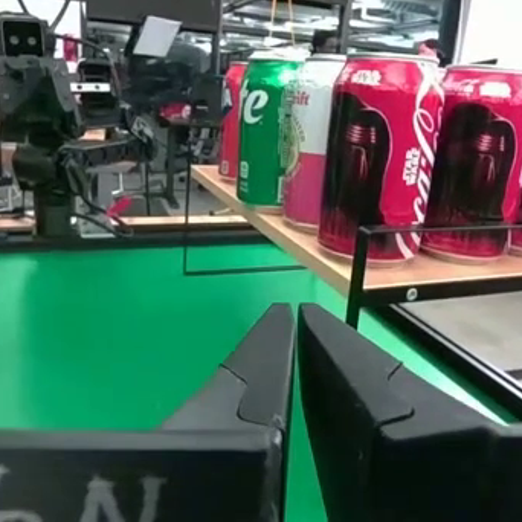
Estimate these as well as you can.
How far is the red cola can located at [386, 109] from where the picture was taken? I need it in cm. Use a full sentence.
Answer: Looking through the camera, the red cola can located at [386, 109] is about 27.2 centimetres away.
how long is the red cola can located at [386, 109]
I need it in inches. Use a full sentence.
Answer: The estimated length of the red cola can located at [386, 109] is 3.7 inches.
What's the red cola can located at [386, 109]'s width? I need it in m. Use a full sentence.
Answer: The real width of the red cola can located at [386, 109] is roughly 0.062 metres.
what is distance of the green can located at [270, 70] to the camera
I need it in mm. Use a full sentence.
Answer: Measured from the camera, the green can located at [270, 70] is 390 millimetres away.
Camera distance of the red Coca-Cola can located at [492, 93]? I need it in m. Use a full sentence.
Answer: The distance between the lens and the red Coca-Cola can located at [492, 93] is 0.305 metres.
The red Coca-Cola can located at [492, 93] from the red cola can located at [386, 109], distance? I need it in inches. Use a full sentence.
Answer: The 3D distance between the red Coca-Cola can located at [492, 93] and the red cola can located at [386, 109] comes to 3.3 inches.
